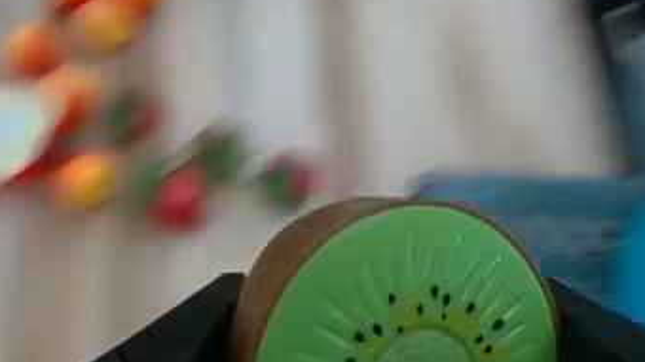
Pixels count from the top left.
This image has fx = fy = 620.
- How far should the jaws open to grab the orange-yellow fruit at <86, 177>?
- Approx. 3.3 centimeters.
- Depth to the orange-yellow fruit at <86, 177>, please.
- Approx. 32.5 centimeters.
